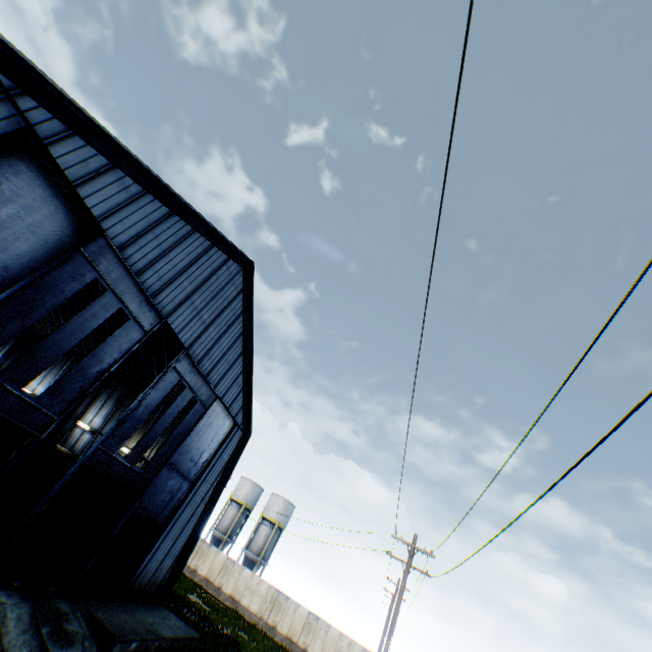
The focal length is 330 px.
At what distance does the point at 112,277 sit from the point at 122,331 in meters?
2.31

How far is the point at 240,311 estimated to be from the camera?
2044 centimetres

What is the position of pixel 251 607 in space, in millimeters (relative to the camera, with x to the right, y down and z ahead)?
(-8003, 30107, 34844)

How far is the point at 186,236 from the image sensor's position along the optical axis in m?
15.4

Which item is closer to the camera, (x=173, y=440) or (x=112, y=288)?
(x=112, y=288)

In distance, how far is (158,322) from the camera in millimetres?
14969

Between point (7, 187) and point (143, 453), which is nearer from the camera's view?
point (7, 187)

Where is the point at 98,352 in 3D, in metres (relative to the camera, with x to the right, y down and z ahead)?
(-8.95, 1.06, 12.82)

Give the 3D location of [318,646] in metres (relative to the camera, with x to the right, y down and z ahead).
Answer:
(-0.76, 31.66, 32.22)

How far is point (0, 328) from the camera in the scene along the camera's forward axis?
391 inches

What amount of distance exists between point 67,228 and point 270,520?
4576 centimetres

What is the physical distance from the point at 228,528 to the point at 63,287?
4618cm

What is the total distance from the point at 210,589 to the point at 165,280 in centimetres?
3839

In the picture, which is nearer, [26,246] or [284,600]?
[26,246]

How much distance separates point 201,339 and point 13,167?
400 inches

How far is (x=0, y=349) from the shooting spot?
35.7 metres

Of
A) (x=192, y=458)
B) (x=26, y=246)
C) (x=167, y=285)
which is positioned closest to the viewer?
(x=26, y=246)

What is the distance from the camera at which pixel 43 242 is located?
35.7ft

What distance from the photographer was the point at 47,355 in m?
11.2

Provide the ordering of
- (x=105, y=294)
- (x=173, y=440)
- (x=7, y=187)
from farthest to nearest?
(x=173, y=440)
(x=105, y=294)
(x=7, y=187)

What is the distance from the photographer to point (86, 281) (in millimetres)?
11766

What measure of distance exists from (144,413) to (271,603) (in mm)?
32182

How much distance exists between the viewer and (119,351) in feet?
44.7
